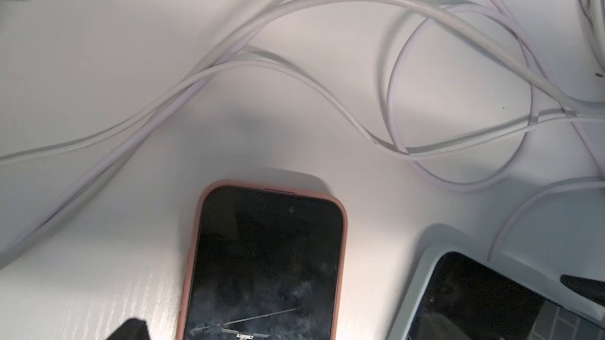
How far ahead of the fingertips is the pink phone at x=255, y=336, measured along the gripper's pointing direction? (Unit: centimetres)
2.6 cm
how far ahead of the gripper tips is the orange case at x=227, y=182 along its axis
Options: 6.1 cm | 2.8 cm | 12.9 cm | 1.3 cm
6.1 cm
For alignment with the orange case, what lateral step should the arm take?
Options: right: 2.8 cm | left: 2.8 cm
left: 2.8 cm
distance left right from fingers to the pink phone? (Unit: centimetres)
left: 1.4 cm
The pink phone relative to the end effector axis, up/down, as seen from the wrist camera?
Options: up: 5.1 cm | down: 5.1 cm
down: 5.1 cm
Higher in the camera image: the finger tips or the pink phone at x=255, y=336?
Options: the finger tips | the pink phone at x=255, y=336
the finger tips
